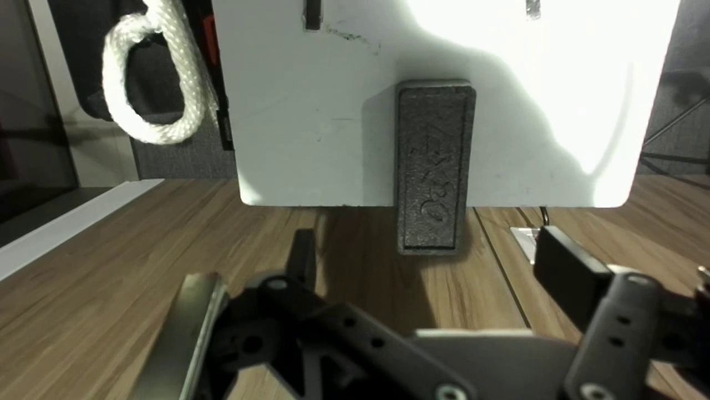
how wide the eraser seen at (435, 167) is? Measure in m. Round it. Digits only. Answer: 0.05
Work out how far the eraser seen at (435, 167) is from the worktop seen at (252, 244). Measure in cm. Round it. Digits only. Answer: 64
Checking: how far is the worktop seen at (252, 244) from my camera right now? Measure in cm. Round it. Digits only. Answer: 85
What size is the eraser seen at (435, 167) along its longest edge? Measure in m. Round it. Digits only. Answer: 0.13
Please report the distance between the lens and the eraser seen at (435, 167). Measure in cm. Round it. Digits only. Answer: 28
